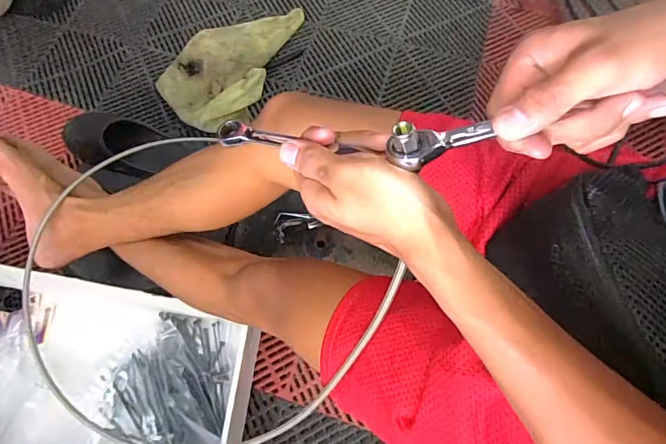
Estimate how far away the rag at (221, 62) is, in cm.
96.1
